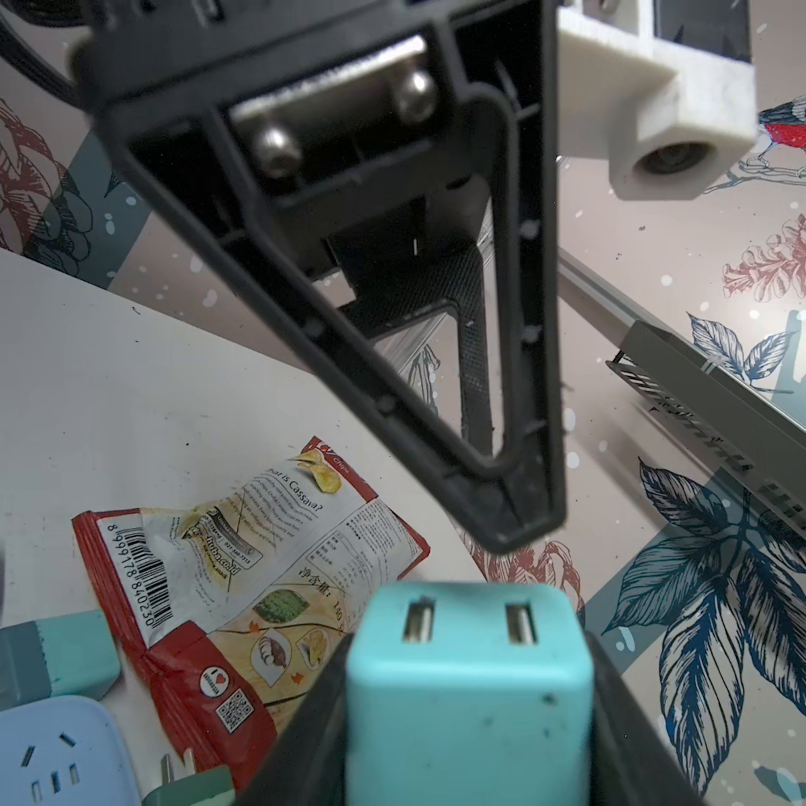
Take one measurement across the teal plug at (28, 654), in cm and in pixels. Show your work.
True span ≈ 3.6 cm
Opposite edges: (24, 622), (34, 700)
Apparent span = sqrt((34 - 24)^2 + (700 - 622)^2) = 79 px
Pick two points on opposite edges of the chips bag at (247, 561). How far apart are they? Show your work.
True span ≈ 22.6 cm
Opposite edges: (137, 673), (345, 462)
Apparent span = sqrt((345 - 137)^2 + (673 - 462)^2) = 296 px
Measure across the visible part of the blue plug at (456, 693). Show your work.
True span ≈ 3.8 cm
Opposite edges: (346, 693), (592, 695)
Apparent span = sqrt((592 - 346)^2 + (695 - 693)^2) = 246 px
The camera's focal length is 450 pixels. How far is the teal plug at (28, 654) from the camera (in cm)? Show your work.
Distance from the camera = focal length * true span / apparent span = 450 * 3.6 / 79 = 20.5 cm
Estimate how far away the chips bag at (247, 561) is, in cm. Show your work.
Distance from the camera = focal length * true span / apparent span = 450 * 22.6 / 296 = 34.4 cm
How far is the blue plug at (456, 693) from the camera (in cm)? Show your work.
Distance from the camera = focal length * true span / apparent span = 450 * 3.8 / 246 = 7.0 cm
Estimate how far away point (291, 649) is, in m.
0.306
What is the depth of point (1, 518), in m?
0.282
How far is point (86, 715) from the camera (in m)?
0.216
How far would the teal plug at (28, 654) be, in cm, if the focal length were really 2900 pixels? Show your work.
Distance from the camera = focal length * true span / apparent span = 2900 * 3.6 / 79 = 132.2 cm
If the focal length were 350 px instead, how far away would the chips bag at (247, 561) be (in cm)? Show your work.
Distance from the camera = focal length * true span / apparent span = 350 * 22.6 / 296 = 26.7 cm
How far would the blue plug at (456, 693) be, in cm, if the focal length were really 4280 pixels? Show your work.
Distance from the camera = focal length * true span / apparent span = 4280 * 3.8 / 246 = 66.1 cm
